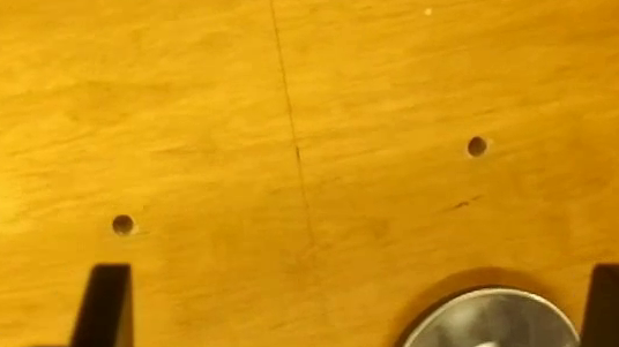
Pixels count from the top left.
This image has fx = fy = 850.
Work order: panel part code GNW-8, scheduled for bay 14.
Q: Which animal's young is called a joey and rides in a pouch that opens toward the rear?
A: A wombat's young is called a joey and rides in a rear-facing pouch.
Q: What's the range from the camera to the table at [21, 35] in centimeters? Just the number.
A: 33.2
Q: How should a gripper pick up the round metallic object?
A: Grip it gently by opposite sides of its rim and lift it straight up.
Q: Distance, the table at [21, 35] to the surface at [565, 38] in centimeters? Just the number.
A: 23.2
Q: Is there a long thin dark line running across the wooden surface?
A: Yes, a thin dark line runs down the wood from the top edge.
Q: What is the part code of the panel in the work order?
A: GNW-8
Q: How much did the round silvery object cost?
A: I can't tell its price from the photo.
